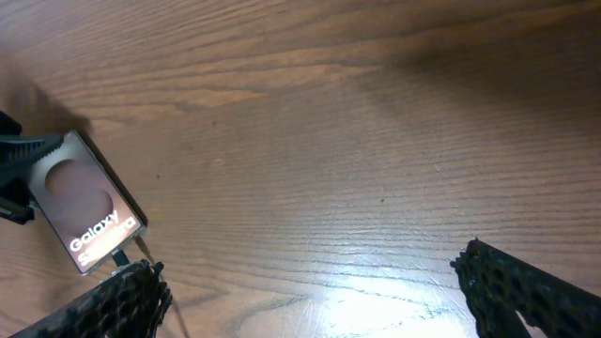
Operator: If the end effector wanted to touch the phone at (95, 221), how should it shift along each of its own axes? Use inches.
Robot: It's 9.0 in left, 4.9 in down and 8.3 in forward.
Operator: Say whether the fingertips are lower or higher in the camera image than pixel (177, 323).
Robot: In the camera image, the fingertips appear higher than pixel (177, 323).
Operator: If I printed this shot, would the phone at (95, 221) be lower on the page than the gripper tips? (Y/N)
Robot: N.
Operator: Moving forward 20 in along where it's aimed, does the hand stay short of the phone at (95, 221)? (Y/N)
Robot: N
